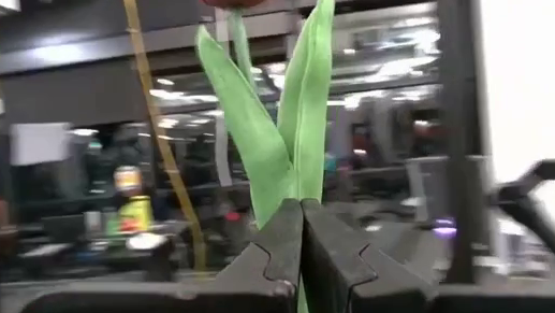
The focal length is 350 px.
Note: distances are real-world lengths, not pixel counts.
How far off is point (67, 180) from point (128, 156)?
617 millimetres

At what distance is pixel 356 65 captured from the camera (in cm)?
365.1

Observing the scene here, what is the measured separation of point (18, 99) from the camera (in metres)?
3.407

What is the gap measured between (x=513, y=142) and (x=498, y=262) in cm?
150.2

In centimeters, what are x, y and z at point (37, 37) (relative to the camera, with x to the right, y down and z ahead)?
(-245.6, -121.7, 345.2)

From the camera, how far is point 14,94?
134.26 inches

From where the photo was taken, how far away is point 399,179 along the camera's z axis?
3.467 meters

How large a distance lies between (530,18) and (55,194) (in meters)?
4.531

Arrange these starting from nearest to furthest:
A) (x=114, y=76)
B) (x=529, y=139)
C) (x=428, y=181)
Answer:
(x=428, y=181)
(x=529, y=139)
(x=114, y=76)

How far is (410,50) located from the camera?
3.616m

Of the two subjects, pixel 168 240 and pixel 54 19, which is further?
pixel 54 19

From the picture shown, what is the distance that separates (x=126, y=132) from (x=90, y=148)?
1.309 feet

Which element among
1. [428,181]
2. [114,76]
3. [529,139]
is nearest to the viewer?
[428,181]

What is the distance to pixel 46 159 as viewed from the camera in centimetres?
317.0

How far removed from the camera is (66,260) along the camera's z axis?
2.042m

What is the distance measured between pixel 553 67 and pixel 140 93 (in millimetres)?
3687

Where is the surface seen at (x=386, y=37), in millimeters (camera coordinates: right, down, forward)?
(1141, -1244, 3624)

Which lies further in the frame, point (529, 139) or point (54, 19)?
point (54, 19)

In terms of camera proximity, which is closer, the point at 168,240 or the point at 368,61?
the point at 168,240

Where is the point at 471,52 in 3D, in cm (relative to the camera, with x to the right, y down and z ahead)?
(176.8, -94.8, 316.6)

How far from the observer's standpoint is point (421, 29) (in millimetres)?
3600

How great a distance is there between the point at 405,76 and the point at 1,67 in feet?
13.663

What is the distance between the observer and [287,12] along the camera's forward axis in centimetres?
333.5
